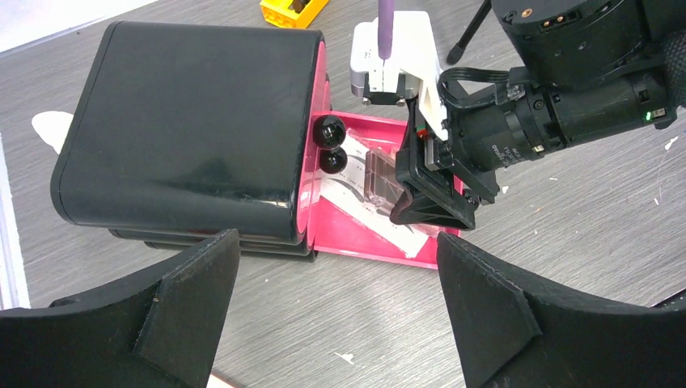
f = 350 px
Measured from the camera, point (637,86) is 6.8 inches away.
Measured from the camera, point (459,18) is 20.7 inches away.
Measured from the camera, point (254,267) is 16.6 inches away.
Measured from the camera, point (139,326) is 3.0 inches away.
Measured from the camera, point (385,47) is 7.2 inches away.
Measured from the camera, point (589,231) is 16.6 inches away.
